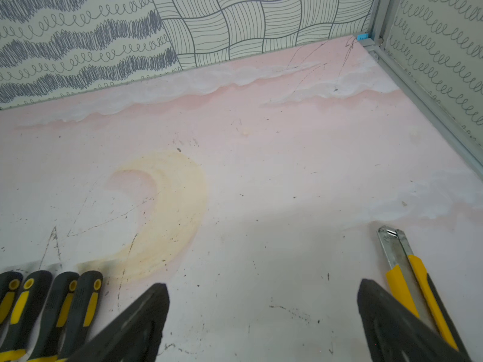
the yellow utility knife near (413, 276) left-right relation to gripper:
Right
the yellow utility knife near (413, 276) forward offset from fingertips along the tool axis:
40mm
